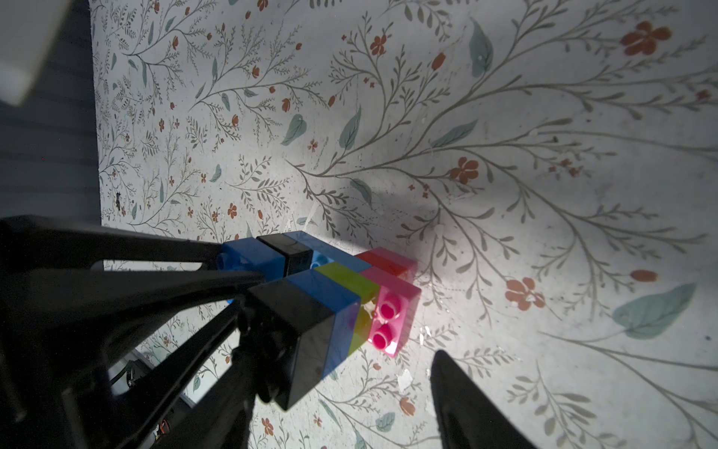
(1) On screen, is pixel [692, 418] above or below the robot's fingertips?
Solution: below
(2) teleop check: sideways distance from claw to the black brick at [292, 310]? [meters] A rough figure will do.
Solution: left by 0.02m
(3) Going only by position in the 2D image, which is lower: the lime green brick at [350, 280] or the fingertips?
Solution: the fingertips
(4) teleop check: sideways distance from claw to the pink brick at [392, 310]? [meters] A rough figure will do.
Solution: right by 0.02m
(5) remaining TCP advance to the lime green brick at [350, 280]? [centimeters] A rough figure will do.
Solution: 3cm
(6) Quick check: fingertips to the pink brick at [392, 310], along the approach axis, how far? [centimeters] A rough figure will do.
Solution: 3cm
